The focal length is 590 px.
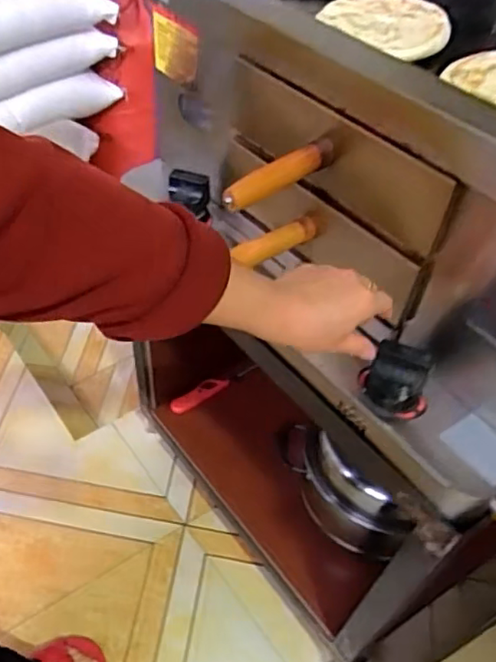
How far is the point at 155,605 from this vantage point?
1.046m

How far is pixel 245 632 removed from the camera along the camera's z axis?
3.440ft

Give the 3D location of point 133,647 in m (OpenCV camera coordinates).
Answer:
(-0.213, 0.592, 0.999)

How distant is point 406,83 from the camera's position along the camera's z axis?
1.886ft

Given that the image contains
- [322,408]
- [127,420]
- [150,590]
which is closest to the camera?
[322,408]

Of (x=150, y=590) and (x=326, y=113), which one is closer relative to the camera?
(x=326, y=113)

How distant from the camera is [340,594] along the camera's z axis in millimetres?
1086

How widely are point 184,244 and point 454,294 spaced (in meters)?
0.331

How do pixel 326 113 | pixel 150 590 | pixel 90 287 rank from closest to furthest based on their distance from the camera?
pixel 90 287 → pixel 326 113 → pixel 150 590

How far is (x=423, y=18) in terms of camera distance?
2.278 ft

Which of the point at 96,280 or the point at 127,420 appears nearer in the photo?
the point at 96,280

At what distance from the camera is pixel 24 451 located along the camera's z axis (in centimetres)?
128.5

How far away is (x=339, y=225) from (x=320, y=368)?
157 millimetres

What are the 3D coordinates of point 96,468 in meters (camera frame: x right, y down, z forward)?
(-0.349, 0.321, 1.275)

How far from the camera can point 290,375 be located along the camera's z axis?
0.706 m

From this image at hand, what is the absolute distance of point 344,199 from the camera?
657 millimetres

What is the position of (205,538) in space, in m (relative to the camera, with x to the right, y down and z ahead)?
(-0.093, 0.438, 1.177)

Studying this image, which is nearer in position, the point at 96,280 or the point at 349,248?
the point at 96,280

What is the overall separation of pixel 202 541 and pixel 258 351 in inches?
24.07

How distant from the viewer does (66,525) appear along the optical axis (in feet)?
3.837

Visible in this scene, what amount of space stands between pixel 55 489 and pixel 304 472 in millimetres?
574

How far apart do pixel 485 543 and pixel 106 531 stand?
701 millimetres

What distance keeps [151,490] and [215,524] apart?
0.158 m
